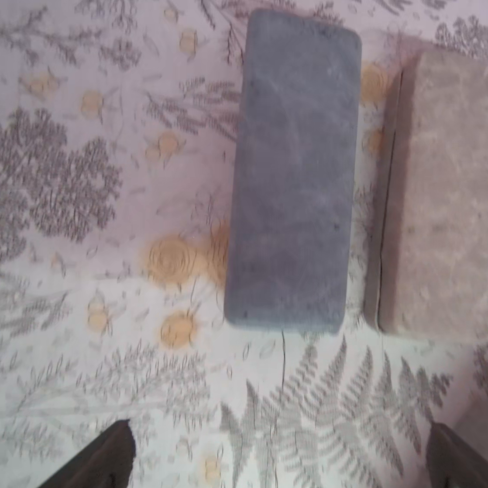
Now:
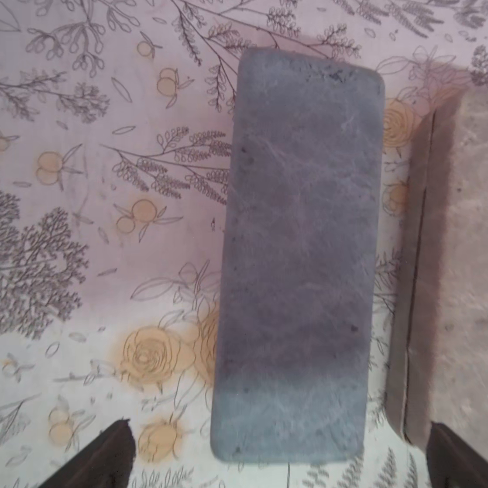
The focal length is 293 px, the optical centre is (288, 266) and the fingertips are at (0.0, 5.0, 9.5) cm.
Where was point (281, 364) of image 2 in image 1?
[280, 250]
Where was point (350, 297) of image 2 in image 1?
[334, 202]
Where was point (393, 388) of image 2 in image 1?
[369, 293]
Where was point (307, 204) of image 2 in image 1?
[301, 129]
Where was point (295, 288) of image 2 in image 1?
[291, 192]
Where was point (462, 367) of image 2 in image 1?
[421, 262]
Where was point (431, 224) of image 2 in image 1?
[398, 154]
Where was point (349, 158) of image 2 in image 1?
[333, 95]
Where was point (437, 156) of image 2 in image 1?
[404, 102]
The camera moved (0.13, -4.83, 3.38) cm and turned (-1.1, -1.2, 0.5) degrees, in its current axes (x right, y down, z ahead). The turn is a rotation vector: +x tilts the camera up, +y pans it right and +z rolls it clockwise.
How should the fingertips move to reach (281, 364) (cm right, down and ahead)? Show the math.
In image 1: (280, 250)
Lens distortion: small
Without the rotation = (280, 250) rotated by (1.1, 1.2, -0.5) degrees = (286, 244)
Shift in y = 244 - 364 = -120 px
Pixels from centre = 244 - 266 = -22 px
Depth = (focal length * move down - pixels from centre * move ahead) / shift = (293 * (-4.83) - (-22) * 3.38) / (-120) = (-1415.19 - (-74.36)) / (-120) = -1340.83 / (-120) = 11.2 cm
Right of the camera: about -0.3 cm
Down from the camera: about 3.5 cm
From the fingertips = (right, down, depth) - fingertips = (-0.3, 3.5, 11.2) - (0.0, 5.0, 9.5) = (-0.3, -1.5, 1.7) cm
Between the fingers? no
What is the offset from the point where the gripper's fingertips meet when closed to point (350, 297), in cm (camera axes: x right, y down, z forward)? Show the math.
In image 1: (334, 202)
Lens distortion: small
Without the rotation = (334, 202) rotated by (1.1, 1.2, -0.5) degrees = (340, 195)
Shift in y = 195 - 297 = -102 px
Pixels from centre = 195 - 266 = -71 px
Depth = (focal length * move down - pixels from centre * move ahead) / shift = (293 * (-4.83) - (-71) * 3.38) / (-102) = (-1415.19 - (-239.98)) / (-102) = -1175.21 / (-102) = 11.5 cm
Right of the camera = (x - centre x) * depth / focal length = (350 - 288) * 11.5 / 293 = 2.4 cm
Down from the camera = (y - centre y) * depth / focal length = (297 - 266) * 11.5 / 293 = 1.2 cm
From the fingertips = (right, down, depth) - fingertips = (2.4, 1.2, 11.5) - (0.0, 5.0, 9.5) = (2.4, -3.8, 2.0) cm
Between the fingers? no
